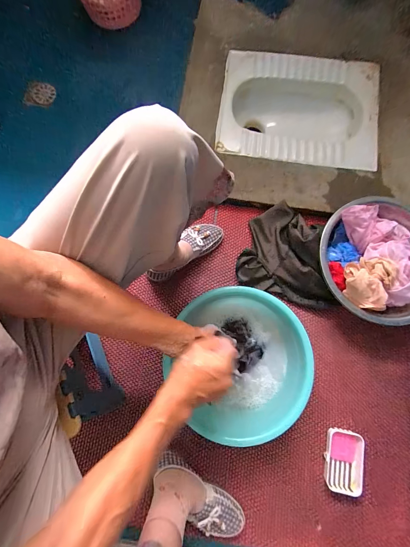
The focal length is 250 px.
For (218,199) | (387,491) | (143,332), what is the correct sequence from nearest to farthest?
(143,332)
(218,199)
(387,491)

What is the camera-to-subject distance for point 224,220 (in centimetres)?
75.4

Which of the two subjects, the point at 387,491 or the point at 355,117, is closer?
the point at 387,491

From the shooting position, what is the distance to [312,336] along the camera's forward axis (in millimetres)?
684

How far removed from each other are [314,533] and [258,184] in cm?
86.2

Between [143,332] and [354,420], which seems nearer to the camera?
[143,332]

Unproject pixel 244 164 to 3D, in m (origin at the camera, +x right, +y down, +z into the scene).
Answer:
(0.117, -0.323, 0.744)

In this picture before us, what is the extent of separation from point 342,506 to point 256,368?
350mm

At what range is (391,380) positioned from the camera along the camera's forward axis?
2.170 ft

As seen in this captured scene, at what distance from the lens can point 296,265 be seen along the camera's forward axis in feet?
2.186

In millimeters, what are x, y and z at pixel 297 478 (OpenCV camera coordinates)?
(225, 494, 619)

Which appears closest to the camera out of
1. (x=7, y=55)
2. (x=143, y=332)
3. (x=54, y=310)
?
(x=54, y=310)

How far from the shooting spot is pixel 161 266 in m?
0.651

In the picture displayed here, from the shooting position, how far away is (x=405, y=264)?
0.595 meters

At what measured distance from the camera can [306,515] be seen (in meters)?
0.589

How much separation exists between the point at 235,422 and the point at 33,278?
503mm

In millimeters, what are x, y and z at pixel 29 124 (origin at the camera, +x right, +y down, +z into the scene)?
(-506, -430, 720)

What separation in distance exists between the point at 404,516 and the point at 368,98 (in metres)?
1.088

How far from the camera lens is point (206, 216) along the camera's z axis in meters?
0.751

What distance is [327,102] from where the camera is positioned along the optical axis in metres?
0.801

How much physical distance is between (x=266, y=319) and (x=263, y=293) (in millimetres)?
99

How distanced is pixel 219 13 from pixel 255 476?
1324 millimetres

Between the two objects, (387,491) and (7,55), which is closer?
(7,55)
